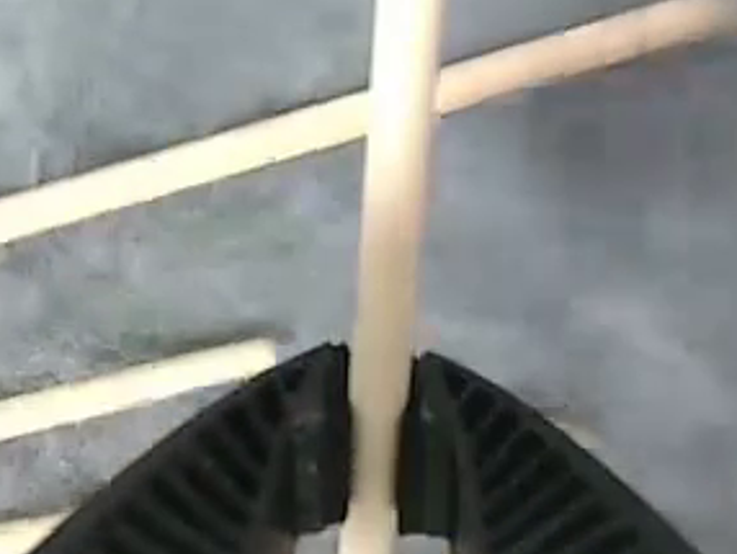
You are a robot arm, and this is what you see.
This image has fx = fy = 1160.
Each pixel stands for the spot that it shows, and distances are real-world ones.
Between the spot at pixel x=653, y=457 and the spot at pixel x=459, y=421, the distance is 6.8cm.
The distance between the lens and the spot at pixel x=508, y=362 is 17.1cm.
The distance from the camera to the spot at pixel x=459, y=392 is 12.6cm.
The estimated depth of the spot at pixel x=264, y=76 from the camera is 15.4cm.
